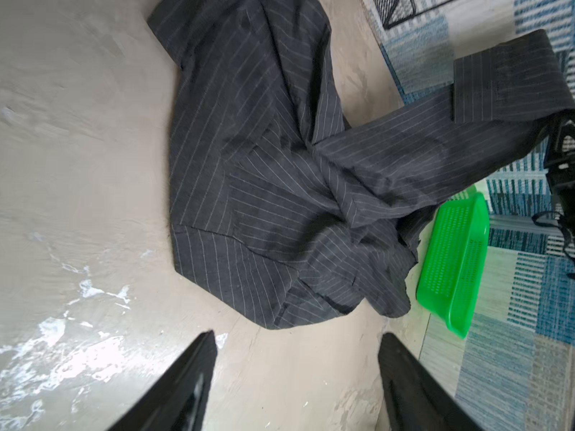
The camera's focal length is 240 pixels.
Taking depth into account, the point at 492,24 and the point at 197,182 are 20.2 inches apart.
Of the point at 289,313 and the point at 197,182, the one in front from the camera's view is the point at 197,182.
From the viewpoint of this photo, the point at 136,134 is 8.7 inches away.
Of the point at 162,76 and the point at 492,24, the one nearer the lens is the point at 162,76.
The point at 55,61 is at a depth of 7.2 inches.
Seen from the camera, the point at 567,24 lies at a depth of 13.1 inches.
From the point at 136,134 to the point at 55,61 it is 2.6 inches.
